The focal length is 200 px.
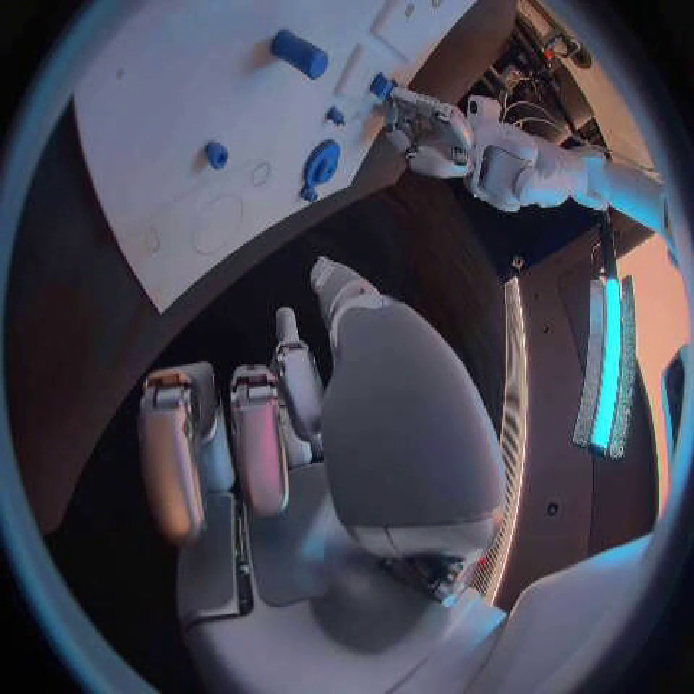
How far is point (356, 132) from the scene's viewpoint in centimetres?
22.1

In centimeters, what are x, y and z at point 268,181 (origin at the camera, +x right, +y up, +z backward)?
(-8.2, 14.8, -17.9)

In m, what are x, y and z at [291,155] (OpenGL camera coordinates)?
(-0.056, 0.172, -0.174)

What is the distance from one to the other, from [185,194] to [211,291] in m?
0.17

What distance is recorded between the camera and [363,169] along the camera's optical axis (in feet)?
1.19

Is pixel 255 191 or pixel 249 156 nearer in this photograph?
pixel 249 156

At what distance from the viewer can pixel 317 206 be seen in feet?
1.12

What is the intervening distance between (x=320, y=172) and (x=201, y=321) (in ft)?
0.81

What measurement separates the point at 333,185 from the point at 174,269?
285 mm

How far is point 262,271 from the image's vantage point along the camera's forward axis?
13.29 inches

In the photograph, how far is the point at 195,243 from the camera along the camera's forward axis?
0.501ft

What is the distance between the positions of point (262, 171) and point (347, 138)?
0.14 meters

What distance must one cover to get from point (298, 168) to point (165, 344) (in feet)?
0.87

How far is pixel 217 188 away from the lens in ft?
0.43

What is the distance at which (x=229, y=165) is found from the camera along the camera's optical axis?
4.80 inches

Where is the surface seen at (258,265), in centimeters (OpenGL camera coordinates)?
(-15.5, 12.2, -33.1)

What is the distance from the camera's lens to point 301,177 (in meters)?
0.22

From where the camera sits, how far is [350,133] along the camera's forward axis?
0.21 meters

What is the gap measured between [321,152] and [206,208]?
0.487ft
